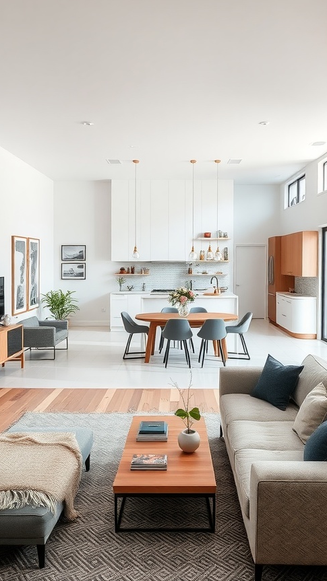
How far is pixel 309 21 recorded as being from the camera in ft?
11.7

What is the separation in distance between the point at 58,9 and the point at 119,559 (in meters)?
3.58

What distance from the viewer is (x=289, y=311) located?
9266 mm

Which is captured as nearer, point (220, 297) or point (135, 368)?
point (135, 368)

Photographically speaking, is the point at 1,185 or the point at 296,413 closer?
the point at 296,413

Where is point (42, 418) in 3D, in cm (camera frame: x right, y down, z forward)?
(-115, 122, 450)

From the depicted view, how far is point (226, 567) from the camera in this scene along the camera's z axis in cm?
234

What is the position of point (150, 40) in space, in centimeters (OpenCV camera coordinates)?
(-11, -207, 387)

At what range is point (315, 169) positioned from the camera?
335 inches

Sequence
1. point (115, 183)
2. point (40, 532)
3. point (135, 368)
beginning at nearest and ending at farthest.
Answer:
point (40, 532) < point (135, 368) < point (115, 183)

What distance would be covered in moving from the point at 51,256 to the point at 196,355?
15.4 ft

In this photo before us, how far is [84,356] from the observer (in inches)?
296

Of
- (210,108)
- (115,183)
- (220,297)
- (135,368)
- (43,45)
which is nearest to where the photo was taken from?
(43,45)

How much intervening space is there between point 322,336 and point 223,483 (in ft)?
20.5

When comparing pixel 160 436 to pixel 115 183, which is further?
pixel 115 183

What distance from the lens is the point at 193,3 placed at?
3.31 meters

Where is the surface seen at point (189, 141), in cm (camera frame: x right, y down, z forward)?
(40, -226, 714)

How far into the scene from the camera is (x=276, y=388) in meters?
3.54

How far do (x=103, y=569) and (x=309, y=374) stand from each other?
1871 mm

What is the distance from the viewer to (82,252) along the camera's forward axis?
35.5ft

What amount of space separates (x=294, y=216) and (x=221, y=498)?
7.97 metres

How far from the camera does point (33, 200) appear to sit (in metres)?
9.09

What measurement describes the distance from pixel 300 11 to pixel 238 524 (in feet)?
11.5
